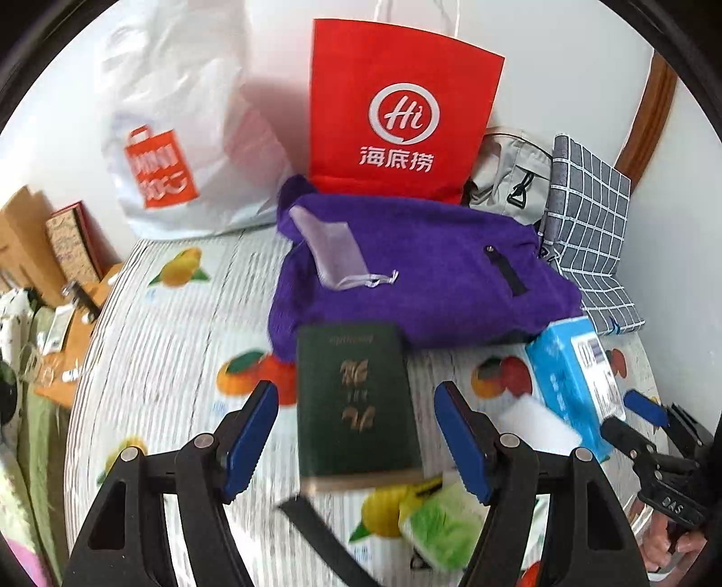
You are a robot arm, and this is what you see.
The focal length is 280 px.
- width across the dark green book near x=356, y=398: 7.7 centimeters
- the purple fleece bag near x=419, y=267 vs the dark green book near x=356, y=398 farther: The purple fleece bag
- farther one between the red paper bag near x=397, y=108 and the white plastic shopping bag near x=176, y=153: The red paper bag
- the green packet near x=445, y=526 distance from viewpoint: 13.6 centimeters
